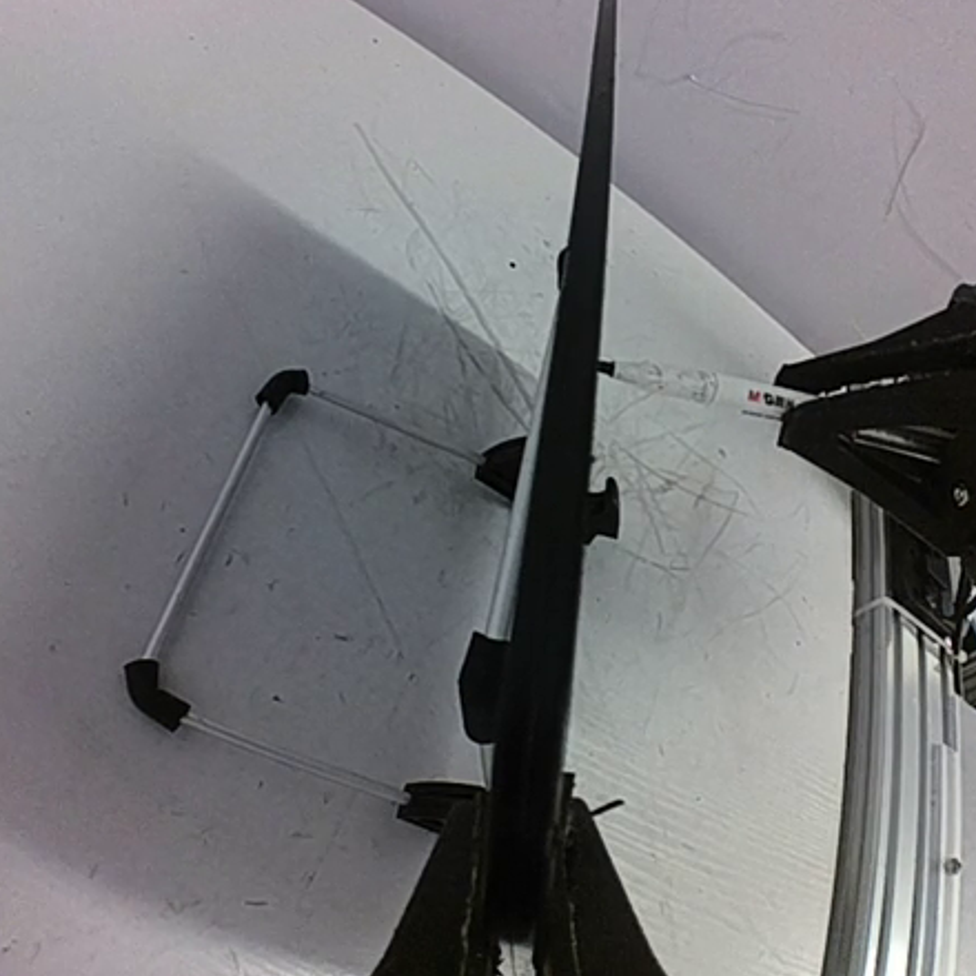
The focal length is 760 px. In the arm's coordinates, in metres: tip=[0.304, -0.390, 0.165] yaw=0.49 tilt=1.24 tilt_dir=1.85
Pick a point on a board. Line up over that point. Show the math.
Board: pixel (577, 367)
Going straight down, the gripper lands at: (260, 903)
Offset right in the image ≈ -0.016 m (as if seen from straight overhead; perspective puts the point's pixel right of the landing spot)
Offset up in the image ≈ 0.045 m
Image right, in the arm's axes = (cos(yaw), sin(yaw)) = (cos(0.49), sin(0.49)) = (0.882, 0.471)
Image up, in the arm's axes = (-sin(yaw), cos(yaw)) = (-0.471, 0.882)
Move = offset right × image right + offset up × image up = -0.016 × (0.882, 0.471) + 0.045 × (-0.471, 0.882) = (-0.035, 0.032) m
New position = tip + move = (0.304, -0.390) + (-0.035, 0.032) = (0.269, -0.358) m
Length of the move = √((-0.035)² + 0.032²) = 0.047 m
Lined up to begin with (within 0.02 m)? 0.047 ≥ 0.02, so no
